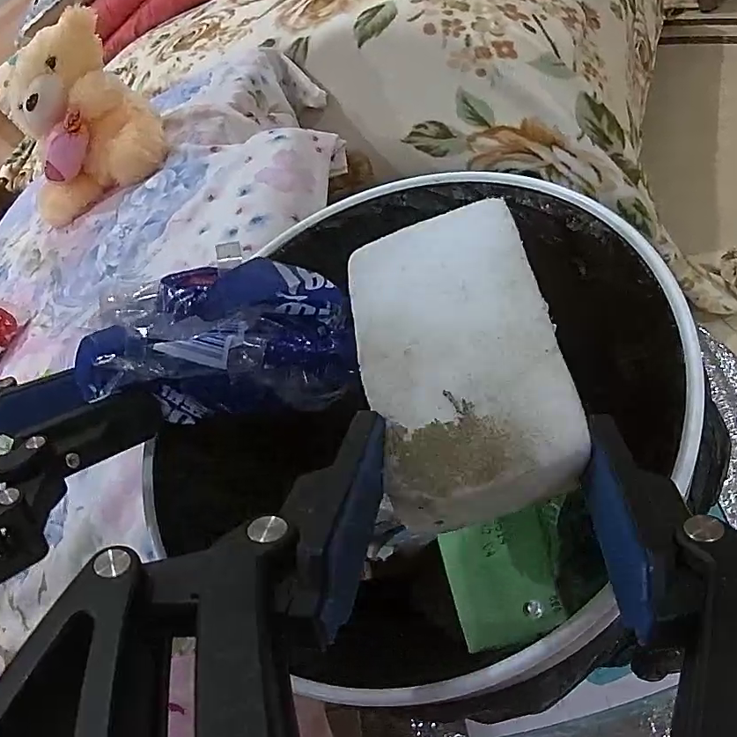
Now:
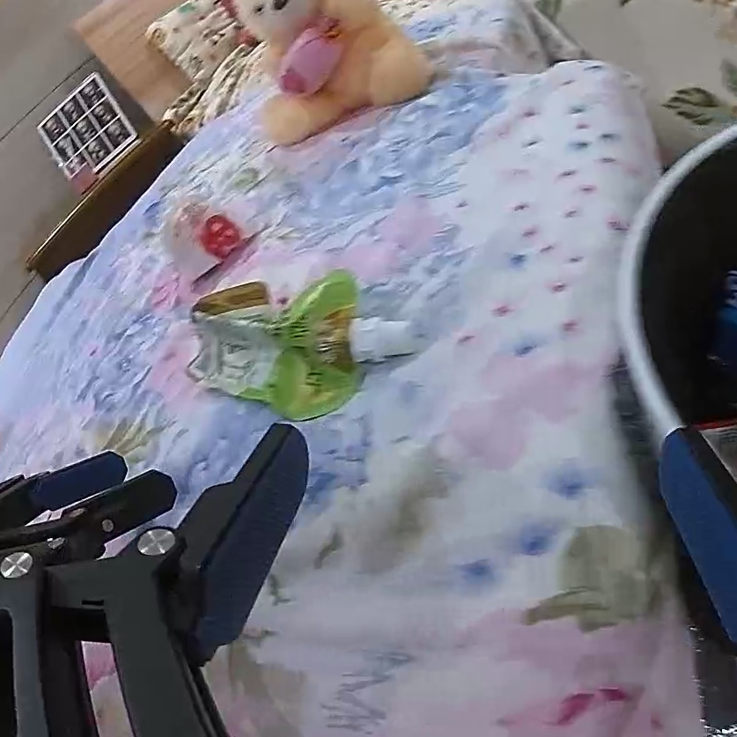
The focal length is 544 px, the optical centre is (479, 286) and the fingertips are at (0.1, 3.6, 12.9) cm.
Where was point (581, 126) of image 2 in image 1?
[239, 210]
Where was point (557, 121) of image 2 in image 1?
[227, 205]
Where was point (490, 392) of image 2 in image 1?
[122, 473]
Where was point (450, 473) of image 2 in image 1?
[96, 535]
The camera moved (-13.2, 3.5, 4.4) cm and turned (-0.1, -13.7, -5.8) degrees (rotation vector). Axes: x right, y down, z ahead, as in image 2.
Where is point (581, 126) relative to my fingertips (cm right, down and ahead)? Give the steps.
Match in image 1: (239, 210)
Lens distortion: too large to triangulate
Estimated depth ~ 31.9 cm
Right of the camera ~ 6.3 cm
Down from the camera ~ -9.8 cm
From the fingertips = (right, down, depth) - fingertips = (6.3, -9.8, 31.9) - (0.1, 3.6, 12.9) = (6.2, -13.4, 19.0) cm
Is that point where the fingertips would close? no
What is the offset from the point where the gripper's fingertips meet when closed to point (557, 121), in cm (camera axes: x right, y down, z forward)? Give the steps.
Match in image 1: (227, 205)
Lens distortion: too large to triangulate
Estimated depth ~ 33.3 cm
Right of the camera ~ 5.0 cm
Down from the camera ~ -10.5 cm
From the fingertips = (right, down, depth) - fingertips = (5.0, -10.5, 33.3) - (0.1, 3.6, 12.9) = (4.9, -14.1, 20.4) cm
Is that point where the fingertips would close? no
